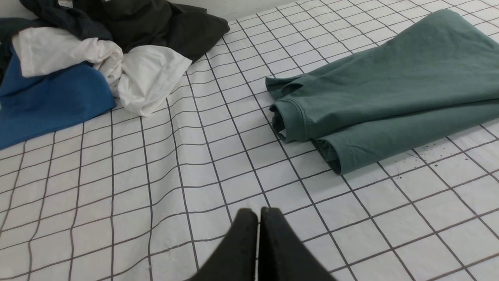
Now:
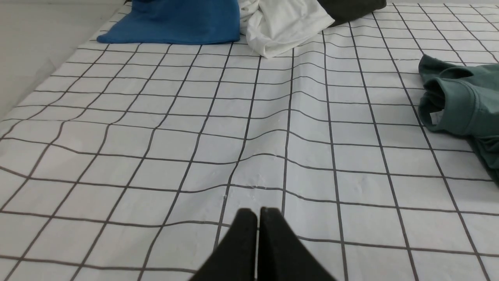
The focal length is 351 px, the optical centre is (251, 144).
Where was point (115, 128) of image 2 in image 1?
[36, 243]
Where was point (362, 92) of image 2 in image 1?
[231, 124]
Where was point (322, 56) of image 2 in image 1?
[191, 99]
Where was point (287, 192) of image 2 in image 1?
[195, 242]
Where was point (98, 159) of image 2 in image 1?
[32, 276]
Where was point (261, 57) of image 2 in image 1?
[141, 116]
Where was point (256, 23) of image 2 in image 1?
[126, 86]
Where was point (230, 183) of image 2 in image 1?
[150, 253]
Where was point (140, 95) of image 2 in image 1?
[45, 197]
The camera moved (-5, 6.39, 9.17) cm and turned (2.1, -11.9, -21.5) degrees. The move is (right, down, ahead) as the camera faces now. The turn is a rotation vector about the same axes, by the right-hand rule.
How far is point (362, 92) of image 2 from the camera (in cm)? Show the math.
Match in image 1: (231, 124)
Lens distortion: small
Without the rotation = (231, 124) rotated by (-2.1, 11.9, 21.5) degrees = (309, 144)
Parallax in x = 309 - 362 = -53 px
Pixels from centre = 309 - 251 = 58 px
Depth = (focal length * move right - pixels from centre * move ahead) / parallax = (351 * (-5) - 58 * 9.17) / (-53) = (-1755 - 531.86) / (-53) = -2286.86 / (-53) = 43.1 cm
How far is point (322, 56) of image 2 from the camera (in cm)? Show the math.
Match in image 1: (191, 99)
Lens distortion: small
Without the rotation = (191, 99) rotated by (-2.1, 11.9, 21.5) degrees = (281, 107)
Parallax in y = 107 - 56 = 51 px
Pixels from centre = 107 - 144 = -37 px
Depth = (focal length * move down - pixels from centre * move ahead) / parallax = (351 * 6.39 - (-37) * 9.17) / 51 = (2242.89 - (-339.29)) / 51 = 2582.18 / 51 = 50.6 cm
